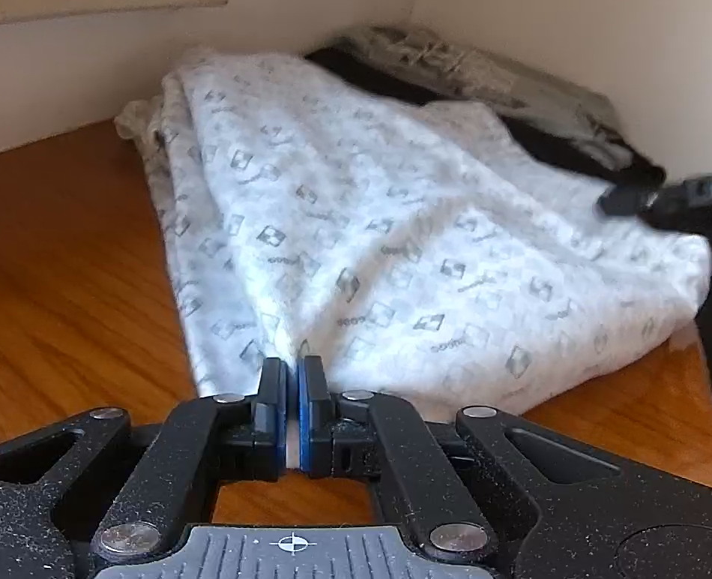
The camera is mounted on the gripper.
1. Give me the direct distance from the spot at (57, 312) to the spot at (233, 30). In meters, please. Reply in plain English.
They're about 0.321 m apart.
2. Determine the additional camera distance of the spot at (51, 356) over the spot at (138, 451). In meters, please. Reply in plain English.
Around 0.087 m, I think.
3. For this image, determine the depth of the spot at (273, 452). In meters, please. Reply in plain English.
Roughly 0.097 m.
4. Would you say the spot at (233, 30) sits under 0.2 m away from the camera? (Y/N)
N
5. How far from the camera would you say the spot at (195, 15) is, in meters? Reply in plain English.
Its depth is about 0.366 m.
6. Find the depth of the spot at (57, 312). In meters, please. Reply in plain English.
Depth: 0.188 m.
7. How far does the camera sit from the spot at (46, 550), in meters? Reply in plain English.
The camera is 0.054 m from the spot at (46, 550).
